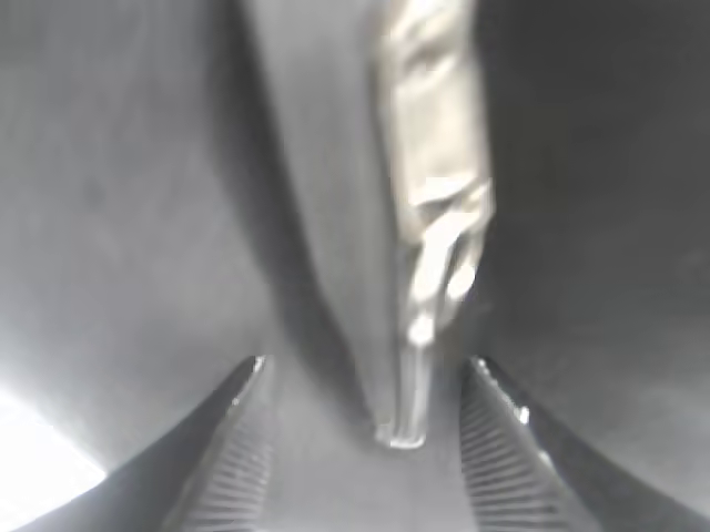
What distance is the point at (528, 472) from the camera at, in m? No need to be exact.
Approximately 0.08 m.
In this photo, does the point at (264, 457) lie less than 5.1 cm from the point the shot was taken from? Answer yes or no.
no
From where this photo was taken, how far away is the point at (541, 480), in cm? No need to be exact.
The depth is 8 cm.
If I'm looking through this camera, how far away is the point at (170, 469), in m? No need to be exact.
0.08 m or so.
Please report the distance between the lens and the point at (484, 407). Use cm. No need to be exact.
Depth: 10 cm.
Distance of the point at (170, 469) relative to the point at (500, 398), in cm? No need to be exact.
Roughly 6 cm.
